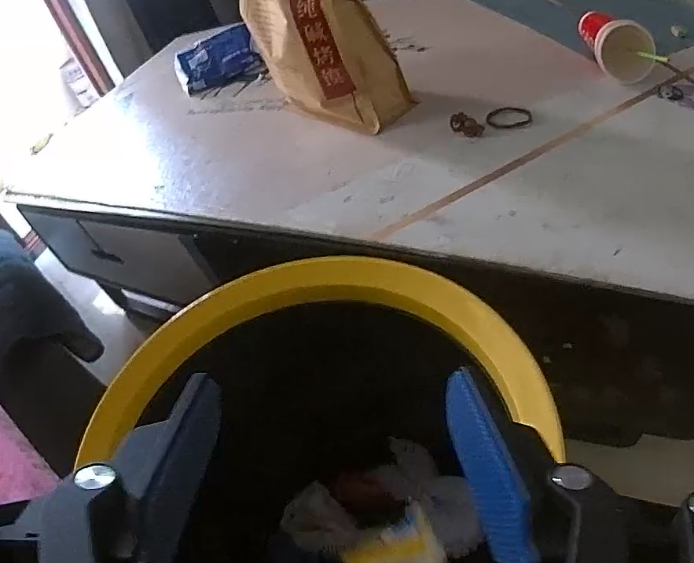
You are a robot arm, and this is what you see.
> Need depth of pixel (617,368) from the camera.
40.1 centimeters
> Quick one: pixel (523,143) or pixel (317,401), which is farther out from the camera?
pixel (523,143)
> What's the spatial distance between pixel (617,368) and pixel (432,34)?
57.8 centimeters
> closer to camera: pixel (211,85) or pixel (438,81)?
pixel (438,81)
